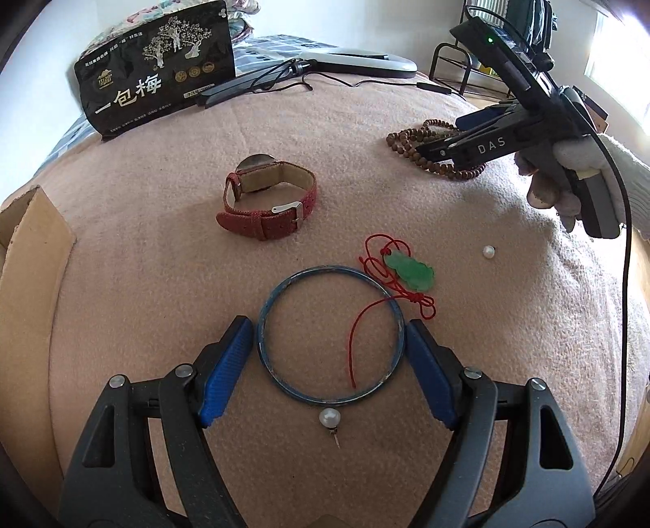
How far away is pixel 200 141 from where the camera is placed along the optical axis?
0.678ft

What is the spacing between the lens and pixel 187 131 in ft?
0.731

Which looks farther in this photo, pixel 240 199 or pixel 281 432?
pixel 240 199

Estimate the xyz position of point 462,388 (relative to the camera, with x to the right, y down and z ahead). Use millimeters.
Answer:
(45, 43, 64)

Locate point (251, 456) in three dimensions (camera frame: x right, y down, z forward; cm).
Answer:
(-3.1, 8.5, 7.7)

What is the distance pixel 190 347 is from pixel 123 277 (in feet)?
0.235

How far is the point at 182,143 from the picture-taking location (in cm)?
20.7

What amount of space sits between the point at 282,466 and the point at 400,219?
151 mm

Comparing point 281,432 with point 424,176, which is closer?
point 281,432

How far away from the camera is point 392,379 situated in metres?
0.100

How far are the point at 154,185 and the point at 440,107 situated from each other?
37.1 cm

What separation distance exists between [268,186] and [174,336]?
11.3cm

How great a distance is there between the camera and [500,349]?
107mm

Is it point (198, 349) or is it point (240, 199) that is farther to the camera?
point (240, 199)

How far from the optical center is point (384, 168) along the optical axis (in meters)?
0.184

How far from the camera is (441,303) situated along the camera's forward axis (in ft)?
0.400

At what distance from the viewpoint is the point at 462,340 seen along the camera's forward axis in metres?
0.111

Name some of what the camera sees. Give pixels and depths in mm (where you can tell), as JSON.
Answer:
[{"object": "pink blanket", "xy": [163, 284], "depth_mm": 120}, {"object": "blue bangle", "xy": [331, 335]}, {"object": "red pendant cord", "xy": [351, 336]}]
